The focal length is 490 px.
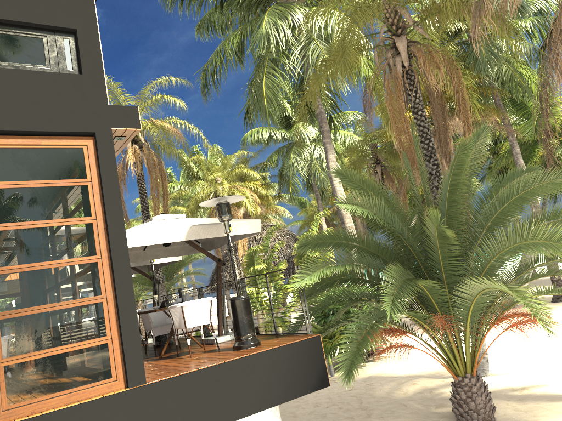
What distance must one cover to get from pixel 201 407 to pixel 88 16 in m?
4.94

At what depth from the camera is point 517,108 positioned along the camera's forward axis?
26.4 meters

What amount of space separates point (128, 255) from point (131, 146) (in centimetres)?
1763

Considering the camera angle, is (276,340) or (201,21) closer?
(276,340)

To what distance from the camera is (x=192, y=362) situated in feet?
21.1

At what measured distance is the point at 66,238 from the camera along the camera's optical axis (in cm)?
537

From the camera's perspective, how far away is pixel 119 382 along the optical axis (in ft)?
17.4

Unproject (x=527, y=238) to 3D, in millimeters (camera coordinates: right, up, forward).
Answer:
(3198, -487, 6309)

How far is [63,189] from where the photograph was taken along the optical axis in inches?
215

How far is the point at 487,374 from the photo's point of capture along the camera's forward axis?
957cm

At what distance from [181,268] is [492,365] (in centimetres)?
1476

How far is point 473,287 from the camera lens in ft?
21.7

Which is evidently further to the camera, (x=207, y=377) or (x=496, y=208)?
(x=496, y=208)

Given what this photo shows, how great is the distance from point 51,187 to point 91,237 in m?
0.70

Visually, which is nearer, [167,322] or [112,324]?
[112,324]

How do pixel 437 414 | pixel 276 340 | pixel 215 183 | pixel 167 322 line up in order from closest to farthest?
1. pixel 276 340
2. pixel 437 414
3. pixel 167 322
4. pixel 215 183

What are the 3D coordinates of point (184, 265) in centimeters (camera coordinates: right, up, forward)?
(-432, -287, 2169)

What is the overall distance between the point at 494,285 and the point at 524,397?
3.34 metres

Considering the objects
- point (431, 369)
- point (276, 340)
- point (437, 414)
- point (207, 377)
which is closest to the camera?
point (207, 377)

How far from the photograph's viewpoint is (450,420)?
25.2ft

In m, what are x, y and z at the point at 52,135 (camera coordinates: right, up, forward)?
(-2.62, 0.75, 5.59)

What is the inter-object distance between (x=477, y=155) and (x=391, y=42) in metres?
4.62

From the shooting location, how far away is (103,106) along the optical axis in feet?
19.2
